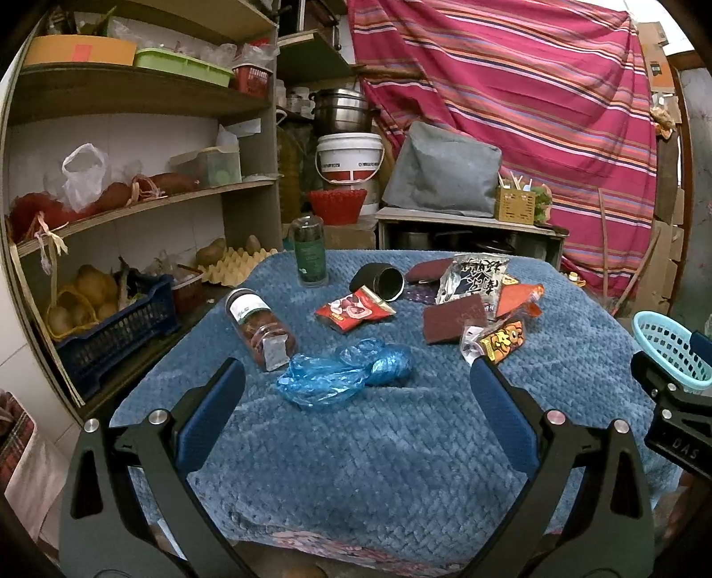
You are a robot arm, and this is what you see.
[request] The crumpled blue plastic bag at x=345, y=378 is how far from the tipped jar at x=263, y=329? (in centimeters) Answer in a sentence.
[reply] The vector from the tipped jar at x=263, y=329 to the crumpled blue plastic bag at x=345, y=378 has a length of 11.4 cm.
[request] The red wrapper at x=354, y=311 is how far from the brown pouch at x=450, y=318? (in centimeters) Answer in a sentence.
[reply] The vector from the brown pouch at x=450, y=318 to the red wrapper at x=354, y=311 has a length of 13.7 cm.
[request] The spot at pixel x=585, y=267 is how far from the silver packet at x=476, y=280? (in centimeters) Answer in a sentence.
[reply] The vector from the silver packet at x=476, y=280 to the spot at pixel x=585, y=267 has a length of 142.8 cm.
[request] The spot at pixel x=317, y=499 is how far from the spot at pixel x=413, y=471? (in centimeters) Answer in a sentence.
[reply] The vector from the spot at pixel x=413, y=471 to the spot at pixel x=317, y=499 has a length of 7.9 cm.
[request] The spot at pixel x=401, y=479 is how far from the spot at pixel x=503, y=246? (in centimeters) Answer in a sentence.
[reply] The vector from the spot at pixel x=503, y=246 to the spot at pixel x=401, y=479 has a length of 102.9 cm.
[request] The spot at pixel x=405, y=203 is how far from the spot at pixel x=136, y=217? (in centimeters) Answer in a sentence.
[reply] The vector from the spot at pixel x=136, y=217 to the spot at pixel x=405, y=203 has a length of 104.3 cm.
